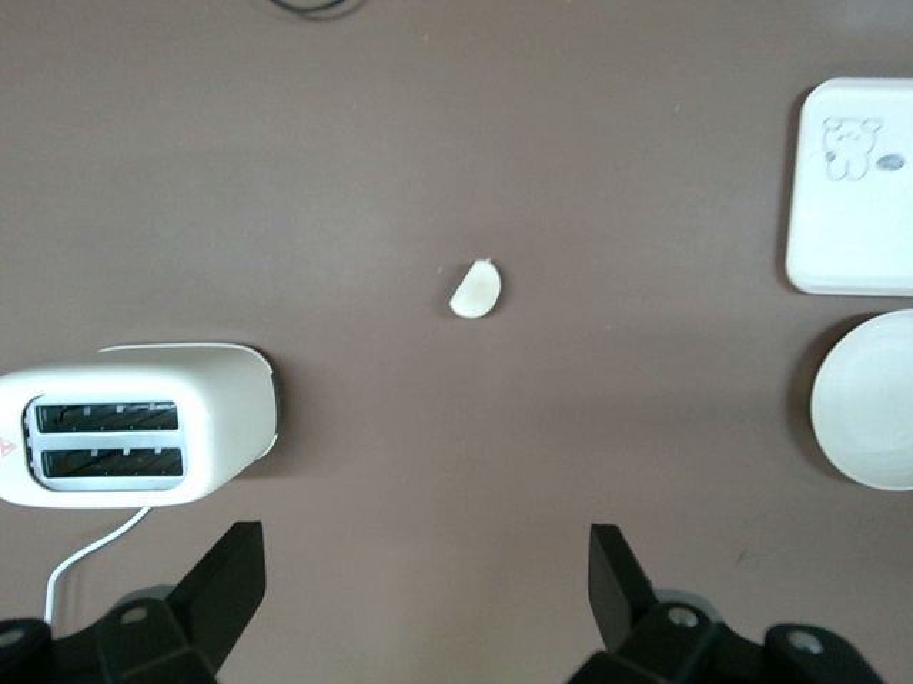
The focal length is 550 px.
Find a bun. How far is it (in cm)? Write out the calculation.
Location: (477, 288)
Opposite edges: (463, 318), (496, 264)
Apparent span = √((496 - 463)² + (318 - 264)²) = 63 px
Real span ≈ 6.7 cm
Distance = focal length · real span / apparent span = 550 · 6.7 / 63 = 58.5 cm
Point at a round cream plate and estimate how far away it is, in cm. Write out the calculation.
Location: (870, 422)
Opposite edges: (861, 324), (861, 483)
Apparent span = 483 - 324 = 159 px
Real span ≈ 17.7 cm
Distance = focal length · real span / apparent span = 550 · 17.7 / 159 = 61.2 cm
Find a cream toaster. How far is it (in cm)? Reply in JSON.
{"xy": [137, 443], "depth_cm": 49.7}
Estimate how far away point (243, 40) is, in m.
0.587
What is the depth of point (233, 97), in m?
0.595
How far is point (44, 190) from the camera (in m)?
0.613
